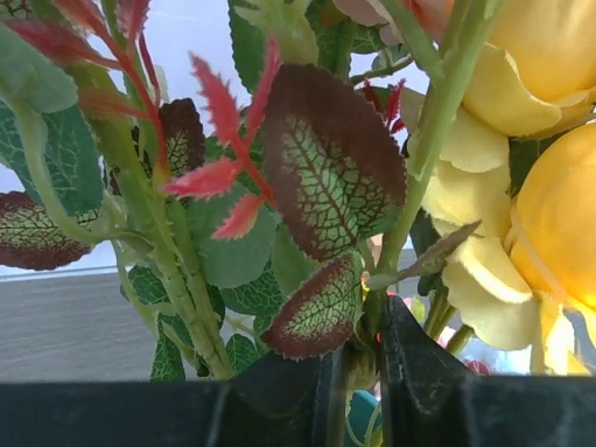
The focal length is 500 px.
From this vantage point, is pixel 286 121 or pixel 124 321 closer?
pixel 286 121

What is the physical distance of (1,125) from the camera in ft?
0.292

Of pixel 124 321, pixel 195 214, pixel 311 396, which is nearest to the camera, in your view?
pixel 311 396

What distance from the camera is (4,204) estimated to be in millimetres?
100

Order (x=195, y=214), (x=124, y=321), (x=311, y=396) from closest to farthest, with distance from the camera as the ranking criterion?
(x=311, y=396) → (x=195, y=214) → (x=124, y=321)

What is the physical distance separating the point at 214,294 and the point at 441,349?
55 millimetres

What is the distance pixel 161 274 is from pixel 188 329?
1.7 cm

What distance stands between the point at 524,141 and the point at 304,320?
53mm

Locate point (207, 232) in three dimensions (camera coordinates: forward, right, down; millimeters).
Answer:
(111, -19, 2)

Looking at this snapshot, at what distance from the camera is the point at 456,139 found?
0.309ft

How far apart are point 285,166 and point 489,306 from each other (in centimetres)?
4.3

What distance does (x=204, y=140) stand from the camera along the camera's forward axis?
0.102 meters

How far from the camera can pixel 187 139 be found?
4.01 inches

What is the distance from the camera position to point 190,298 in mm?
120

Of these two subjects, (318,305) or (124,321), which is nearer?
(318,305)

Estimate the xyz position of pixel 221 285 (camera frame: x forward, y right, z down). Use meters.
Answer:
(0.116, -0.017, 0.014)

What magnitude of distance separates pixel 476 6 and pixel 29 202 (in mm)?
85

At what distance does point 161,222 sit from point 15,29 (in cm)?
4.1

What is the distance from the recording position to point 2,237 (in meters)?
0.101

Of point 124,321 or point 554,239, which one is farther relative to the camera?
point 124,321

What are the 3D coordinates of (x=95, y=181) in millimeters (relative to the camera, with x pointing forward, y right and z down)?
(95, -35, -7)

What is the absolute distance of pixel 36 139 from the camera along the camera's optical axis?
8.8cm

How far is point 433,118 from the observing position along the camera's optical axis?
0.282 ft
